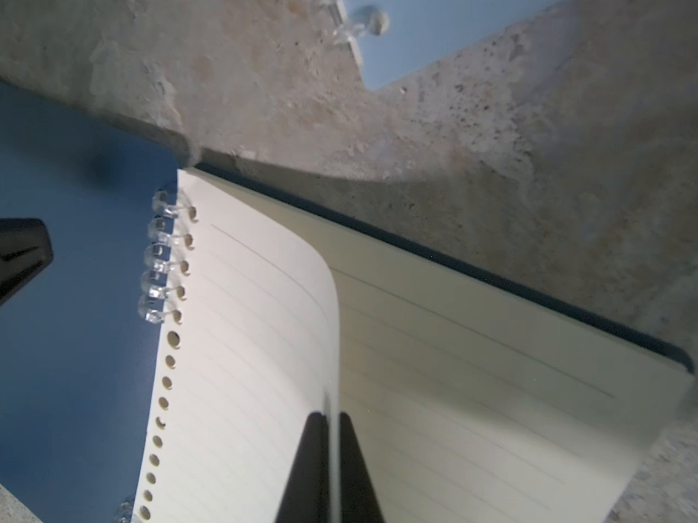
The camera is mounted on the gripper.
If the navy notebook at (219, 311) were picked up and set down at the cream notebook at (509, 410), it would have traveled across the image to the right.
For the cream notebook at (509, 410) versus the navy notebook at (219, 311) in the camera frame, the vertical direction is down.
